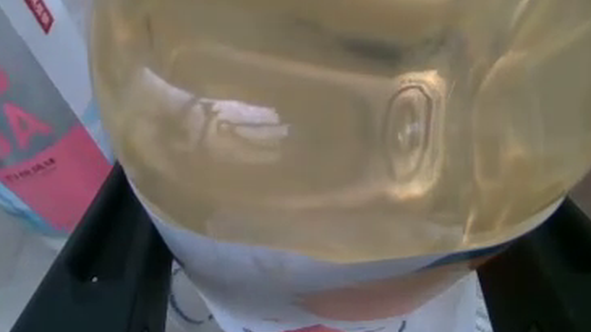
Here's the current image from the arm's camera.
- farther target (pixel (36, 136), pixel (23, 15)): pixel (36, 136)
- range to pixel (4, 26): 0.119 metres
- pixel (83, 167) or pixel (38, 97) in front: pixel (38, 97)
